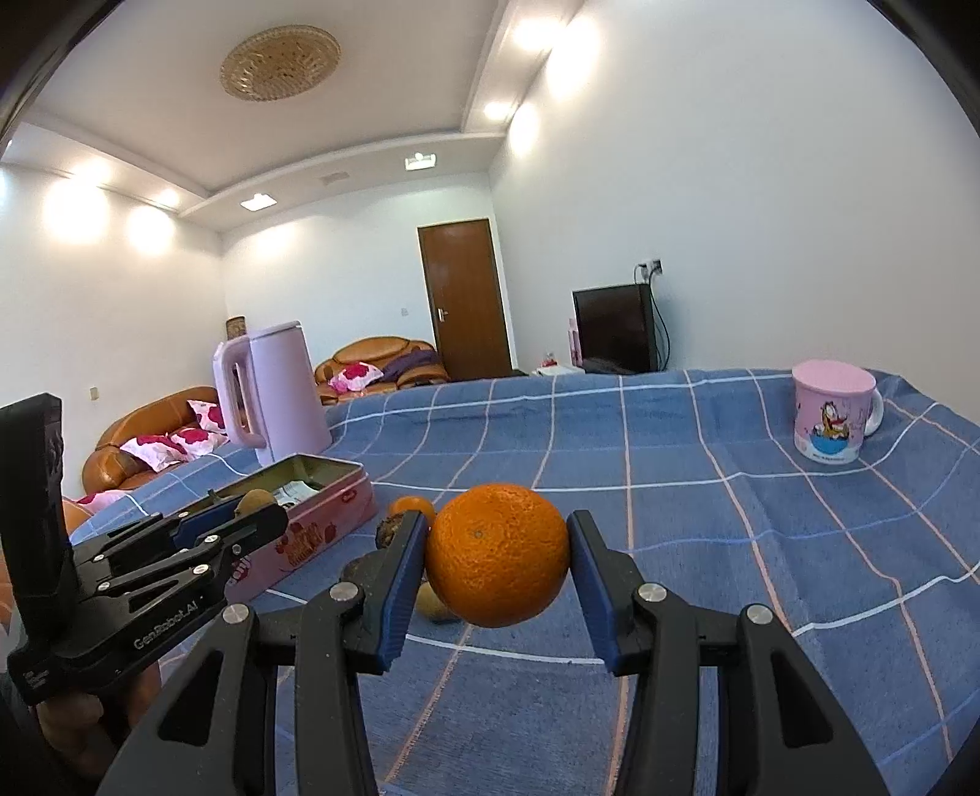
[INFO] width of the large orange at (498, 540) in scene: 0.04 m
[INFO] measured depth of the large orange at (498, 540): 0.10 m
